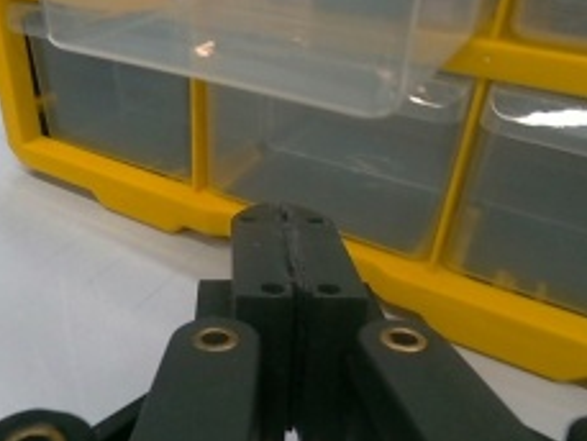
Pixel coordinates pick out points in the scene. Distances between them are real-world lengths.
Operator: Let me check the distance from the point at [508, 126] to the point at [372, 73].
Robot: 8.0 cm.
Operator: i need the depth for the point at [529, 170]
Robot: 20.8 cm.
Operator: What's the camera's distance to the point at [301, 170]?
Robot: 25.4 cm.
Operator: nearer the camera? the point at [283, 406] or the point at [372, 73]
Robot: The point at [283, 406].
Operator: How far away does the point at [157, 311] sit from the point where this was shot?
Robot: 24.5 cm.
Operator: Is the point at [508, 126] nearer the camera than the point at [244, 191], or is it the reverse?
Robot: The point at [508, 126].
Operator: I need the actual distance from the point at [283, 406] to the point at [244, 191], not the on-screen one.
Robot: 19.4 cm.
